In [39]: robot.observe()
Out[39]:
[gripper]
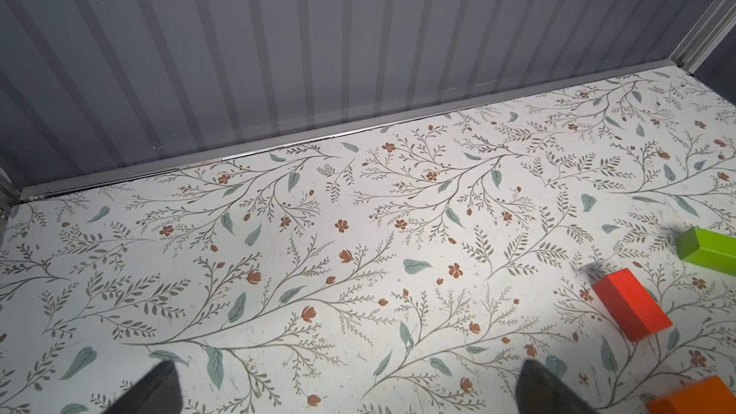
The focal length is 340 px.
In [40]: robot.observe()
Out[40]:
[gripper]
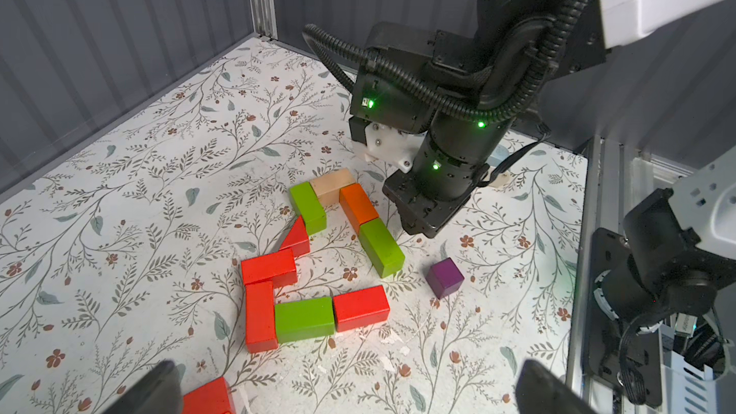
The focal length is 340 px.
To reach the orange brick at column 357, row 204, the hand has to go right.
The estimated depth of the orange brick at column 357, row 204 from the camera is 455 mm.
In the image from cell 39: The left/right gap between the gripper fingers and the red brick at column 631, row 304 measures 287 mm right.
